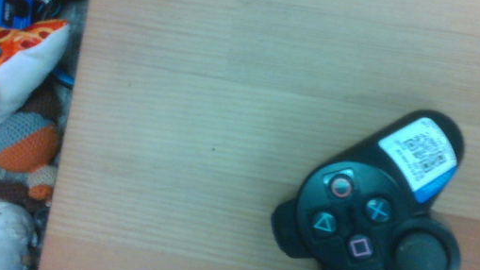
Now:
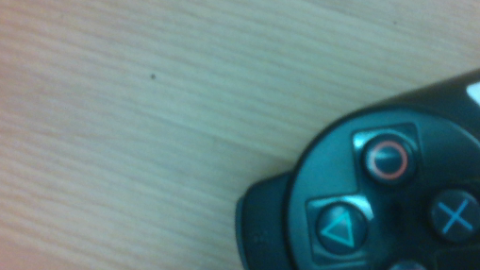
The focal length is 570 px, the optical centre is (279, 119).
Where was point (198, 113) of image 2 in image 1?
[241, 166]
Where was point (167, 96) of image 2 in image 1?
[223, 159]
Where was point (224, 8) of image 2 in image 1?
[247, 105]
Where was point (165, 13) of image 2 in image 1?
[214, 113]
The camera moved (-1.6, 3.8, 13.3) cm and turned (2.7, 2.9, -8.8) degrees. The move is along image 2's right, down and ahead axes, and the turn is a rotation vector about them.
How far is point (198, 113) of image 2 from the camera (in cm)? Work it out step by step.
Same point in image 1: (241, 166)
Lens distortion: small
Without the rotation = (241, 166) rotated by (-2.7, -2.9, 8.8) degrees = (203, 185)
Shift in y = 185 − 113 = 72 px
Pixels from centre = 185 − 119 = 66 px
Depth = (focal length × move down − pixels from centre × move ahead) ÷ shift = (570 × 3.8 − 66 × 13.3) ÷ 72 = (2166 − 877.8) ÷ 72 = 1288.2 ÷ 72 = 17.9 cm
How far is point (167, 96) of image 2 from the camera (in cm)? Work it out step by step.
Same point in image 1: (223, 159)
Lens distortion: small
Without the rotation = (223, 159) rotated by (-2.7, -2.9, 8.8) degrees = (186, 175)
Shift in y = 175 − 96 = 79 px
Pixels from centre = 175 − 119 = 56 px
Depth = (focal length × move down − pixels from centre × move ahead) ÷ shift = (570 × 3.8 − 56 × 13.3) ÷ 79 = (2166 − 744.8) ÷ 79 = 1421.2 ÷ 79 = 18.0 cm
